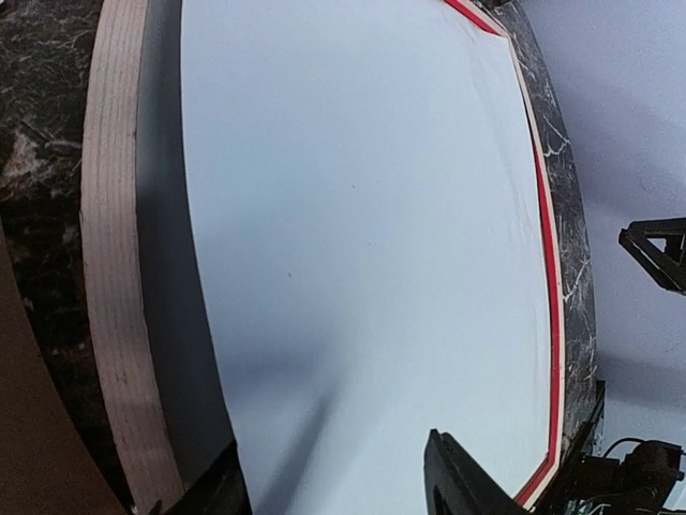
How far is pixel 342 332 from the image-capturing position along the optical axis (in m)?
0.145

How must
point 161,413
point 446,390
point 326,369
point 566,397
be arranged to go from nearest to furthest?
point 161,413 < point 326,369 < point 446,390 < point 566,397

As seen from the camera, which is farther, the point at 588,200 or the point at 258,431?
the point at 588,200

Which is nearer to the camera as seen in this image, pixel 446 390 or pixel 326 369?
pixel 326 369

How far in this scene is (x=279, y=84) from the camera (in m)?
0.139

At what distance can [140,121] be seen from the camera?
0.342ft

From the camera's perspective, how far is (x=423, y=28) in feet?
0.690

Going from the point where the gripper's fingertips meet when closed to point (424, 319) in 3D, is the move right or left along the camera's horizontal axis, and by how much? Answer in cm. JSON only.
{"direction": "right", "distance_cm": 4.3}

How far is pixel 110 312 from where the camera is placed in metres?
0.082

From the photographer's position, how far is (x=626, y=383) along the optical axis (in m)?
0.470

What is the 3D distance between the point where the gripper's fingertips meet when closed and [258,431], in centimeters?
3.8

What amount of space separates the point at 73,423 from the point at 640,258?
0.435m

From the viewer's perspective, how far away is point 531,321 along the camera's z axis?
10.18 inches

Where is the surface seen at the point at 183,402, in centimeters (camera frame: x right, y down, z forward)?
(-4.7, 4.6, 10.4)

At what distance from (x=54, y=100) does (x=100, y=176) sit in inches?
1.62

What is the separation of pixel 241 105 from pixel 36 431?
131 mm

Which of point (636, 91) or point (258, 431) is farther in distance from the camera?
point (636, 91)

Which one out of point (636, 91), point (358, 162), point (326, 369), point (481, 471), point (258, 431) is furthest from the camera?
point (636, 91)

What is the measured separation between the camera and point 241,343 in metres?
0.119

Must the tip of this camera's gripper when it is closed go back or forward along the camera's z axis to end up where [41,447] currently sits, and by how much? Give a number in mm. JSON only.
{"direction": "back", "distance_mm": 17}

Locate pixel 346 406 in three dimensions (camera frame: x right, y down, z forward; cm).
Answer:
(0.5, 6.0, 14.3)

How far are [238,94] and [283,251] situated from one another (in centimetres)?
6.2

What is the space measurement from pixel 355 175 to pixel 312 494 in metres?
0.136

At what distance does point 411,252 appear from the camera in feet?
0.577

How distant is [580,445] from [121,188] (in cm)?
55.6

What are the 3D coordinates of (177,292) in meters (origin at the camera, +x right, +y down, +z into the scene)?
(-0.049, 0.010, 0.107)

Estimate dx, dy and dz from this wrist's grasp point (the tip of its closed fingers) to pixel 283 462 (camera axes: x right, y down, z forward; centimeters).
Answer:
(-2.1, 2.1, 2.9)
